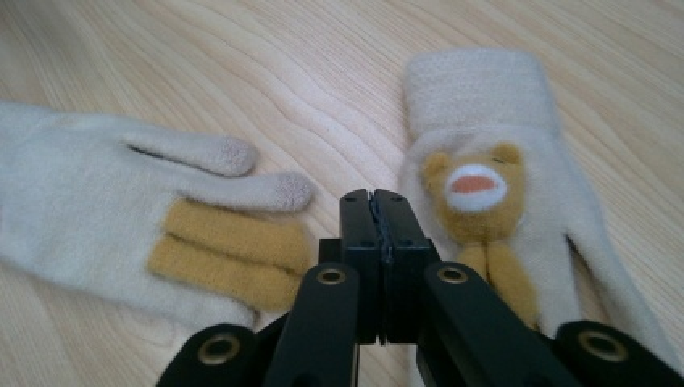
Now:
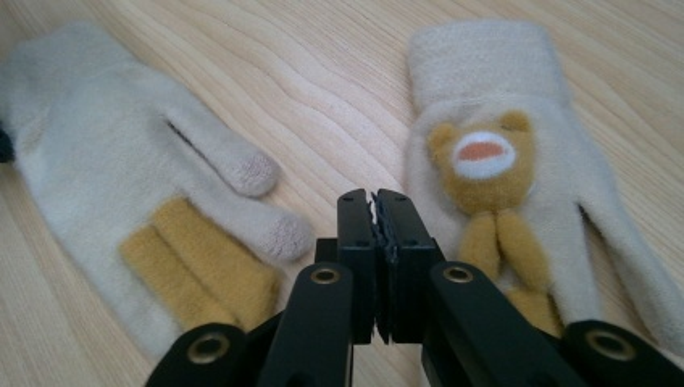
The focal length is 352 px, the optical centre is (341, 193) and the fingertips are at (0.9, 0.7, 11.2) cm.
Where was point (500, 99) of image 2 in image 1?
[493, 129]
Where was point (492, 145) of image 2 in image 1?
[484, 179]
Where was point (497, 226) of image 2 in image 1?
[487, 258]
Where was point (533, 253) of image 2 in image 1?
[521, 286]
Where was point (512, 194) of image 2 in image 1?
[502, 227]
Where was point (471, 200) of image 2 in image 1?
[463, 231]
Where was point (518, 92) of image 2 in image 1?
[511, 123]
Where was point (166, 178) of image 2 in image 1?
[160, 187]
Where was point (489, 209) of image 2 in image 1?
[480, 240]
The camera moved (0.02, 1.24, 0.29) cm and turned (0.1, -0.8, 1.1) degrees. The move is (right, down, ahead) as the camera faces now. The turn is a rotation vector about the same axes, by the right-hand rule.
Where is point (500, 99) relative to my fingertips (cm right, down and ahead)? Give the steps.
Same point in image 1: (493, 129)
Lens distortion: small
With the camera's turn undone = (493, 129) rotated by (-0.1, 0.8, -1.1) degrees = (498, 126)
Disparity in y = 126 - 99 = 27 px
Pixels from centre = 126 - 193 = -67 px
Depth = (focal length × move down - pixels from centre × move ahead) / disparity = (352 × 1.24 - (-67) × 0.29) / 27 = (436.48 - (-19.43)) / 27 = 455.91 / 27 = 16.9 cm
Right of the camera = (x - centre x) × depth / focal length = (500 - 341) × 16.9 / 352 = 7.6 cm
Down from the camera = (y - centre y) × depth / focal length = (99 - 193) × 16.9 / 352 = -4.5 cm
From the fingertips = (right, down, depth) - fingertips = (7.6, -4.5, 16.9) - (0.9, 0.7, 11.2) = (6.7, -5.2, 5.7) cm
Between the fingers? no
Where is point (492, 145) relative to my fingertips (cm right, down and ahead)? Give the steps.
Same point in image 1: (484, 179)
Lens distortion: small
With the camera's turn undone = (484, 179) rotated by (-0.1, 0.8, -1.1) degrees = (489, 177)
Disparity in y = 177 - 145 = 32 px
Pixels from centre = 177 - 193 = -16 px
Depth = (focal length × move down - pixels from centre × move ahead) / disparity = (352 × 1.24 - (-16) × 0.29) / 32 = (436.48 - (-4.64)) / 32 = 441.12 / 32 = 13.8 cm
Right of the camera = (x - centre x) × depth / focal length = (492 - 341) × 13.8 / 352 = 5.9 cm
Down from the camera = (y - centre y) × depth / focal length = (145 - 193) × 13.8 / 352 = -1.9 cm
From the fingertips = (right, down, depth) - fingertips = (5.9, -1.9, 13.8) - (0.9, 0.7, 11.2) = (5.0, -2.6, 2.6) cm
Between the fingers? no
